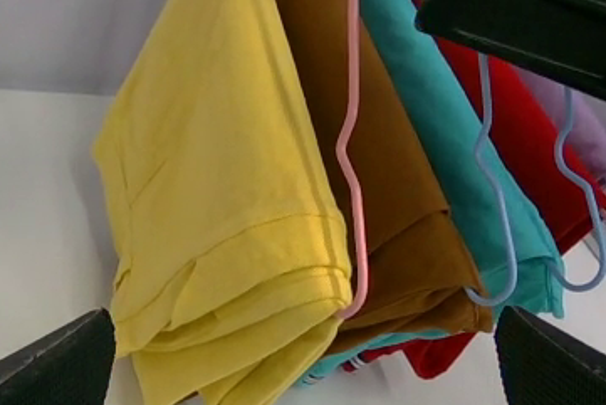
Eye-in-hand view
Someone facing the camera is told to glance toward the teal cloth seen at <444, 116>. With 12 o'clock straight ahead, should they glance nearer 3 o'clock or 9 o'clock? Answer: 9 o'clock
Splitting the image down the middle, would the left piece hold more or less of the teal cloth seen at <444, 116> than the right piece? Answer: less
